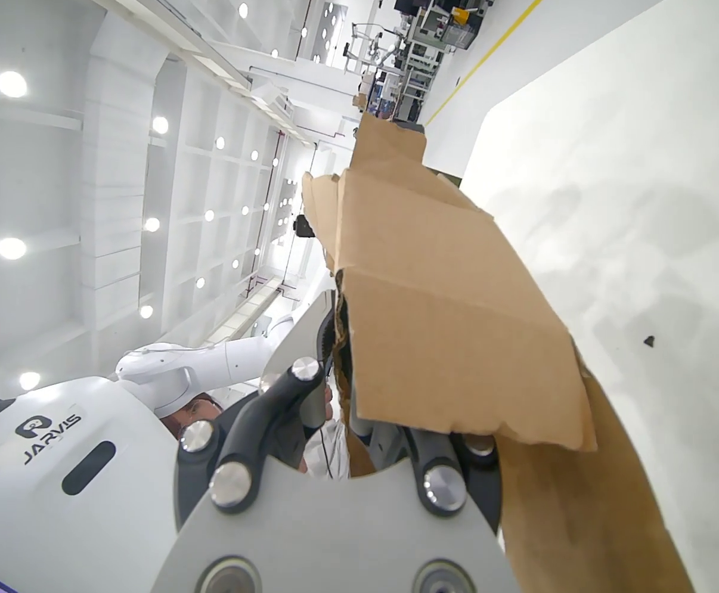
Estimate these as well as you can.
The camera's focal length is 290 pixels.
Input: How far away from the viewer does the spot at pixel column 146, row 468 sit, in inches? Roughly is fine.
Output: ~13 in.
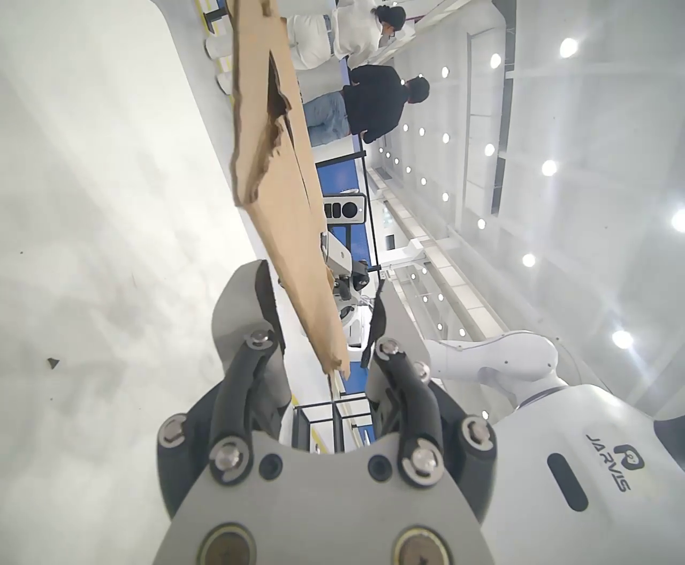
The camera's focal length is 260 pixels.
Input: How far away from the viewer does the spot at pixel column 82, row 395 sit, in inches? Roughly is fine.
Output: ~7 in.
